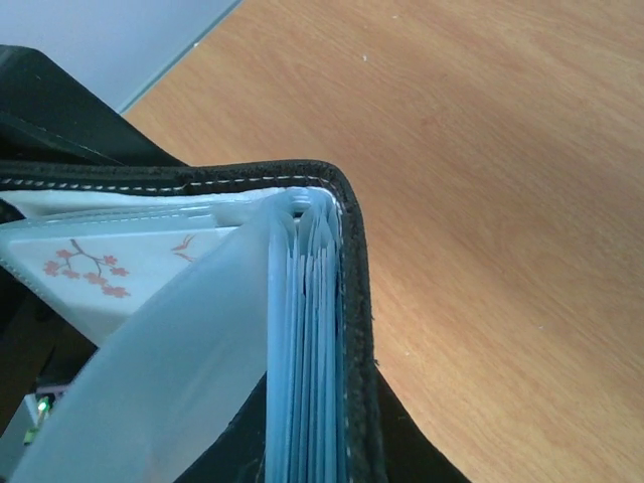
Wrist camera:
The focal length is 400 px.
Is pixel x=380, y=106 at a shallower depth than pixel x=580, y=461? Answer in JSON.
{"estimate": false}
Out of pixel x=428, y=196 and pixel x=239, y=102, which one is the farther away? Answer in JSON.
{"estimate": "pixel x=239, y=102"}
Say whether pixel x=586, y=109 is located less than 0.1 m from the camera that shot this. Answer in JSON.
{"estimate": false}
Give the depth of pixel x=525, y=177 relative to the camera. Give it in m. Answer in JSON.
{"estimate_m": 0.354}
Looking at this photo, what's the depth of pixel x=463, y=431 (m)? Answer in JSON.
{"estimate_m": 0.309}
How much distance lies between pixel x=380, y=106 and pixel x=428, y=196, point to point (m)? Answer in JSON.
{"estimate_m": 0.115}
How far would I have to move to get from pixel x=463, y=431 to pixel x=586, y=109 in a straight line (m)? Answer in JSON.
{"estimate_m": 0.303}
